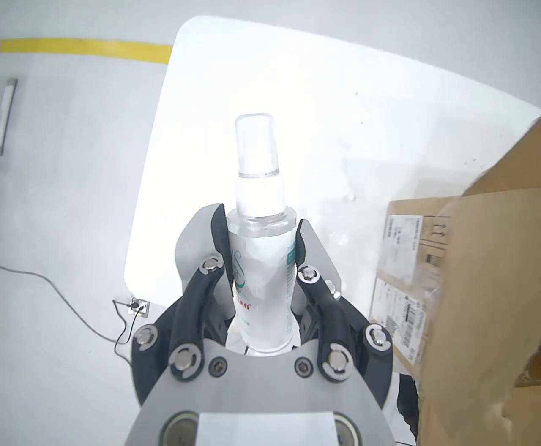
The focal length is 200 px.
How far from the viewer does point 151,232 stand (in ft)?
1.36

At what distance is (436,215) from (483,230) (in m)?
0.08

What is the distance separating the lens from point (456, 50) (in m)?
0.87

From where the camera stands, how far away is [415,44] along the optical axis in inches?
34.60

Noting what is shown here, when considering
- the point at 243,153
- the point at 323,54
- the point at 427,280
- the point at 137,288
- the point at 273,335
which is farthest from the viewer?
the point at 137,288

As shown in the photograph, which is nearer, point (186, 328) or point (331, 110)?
point (186, 328)

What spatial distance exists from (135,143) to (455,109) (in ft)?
4.03

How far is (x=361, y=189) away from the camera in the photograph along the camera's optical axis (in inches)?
14.63

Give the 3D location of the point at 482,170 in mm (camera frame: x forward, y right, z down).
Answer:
(351, 415, -104)

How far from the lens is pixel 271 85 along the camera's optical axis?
36.6cm

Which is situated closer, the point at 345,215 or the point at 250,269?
the point at 250,269

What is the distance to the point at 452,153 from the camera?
1.158 ft

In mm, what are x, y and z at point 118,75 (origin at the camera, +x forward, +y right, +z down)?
(982, -750, -780)

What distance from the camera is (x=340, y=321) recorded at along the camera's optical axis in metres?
0.07

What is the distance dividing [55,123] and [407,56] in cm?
186.6

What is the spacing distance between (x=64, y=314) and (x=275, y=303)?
1.63 metres

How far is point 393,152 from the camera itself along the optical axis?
0.36 metres
